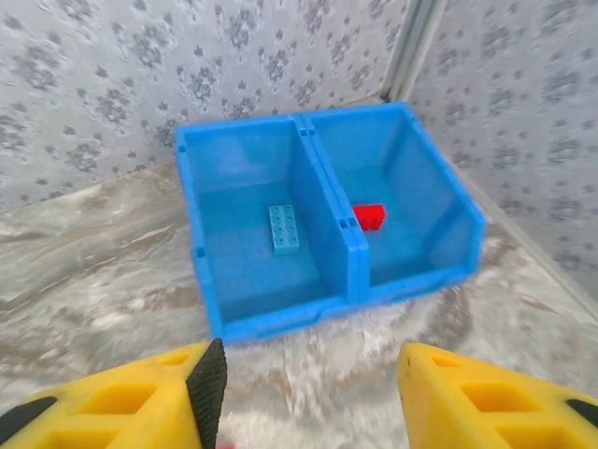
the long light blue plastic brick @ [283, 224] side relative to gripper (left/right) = left
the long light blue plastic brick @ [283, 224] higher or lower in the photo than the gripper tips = higher
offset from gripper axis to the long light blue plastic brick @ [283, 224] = 3 cm to the left; 13 cm down
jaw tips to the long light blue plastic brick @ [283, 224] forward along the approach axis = 36 cm
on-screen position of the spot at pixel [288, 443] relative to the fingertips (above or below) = below
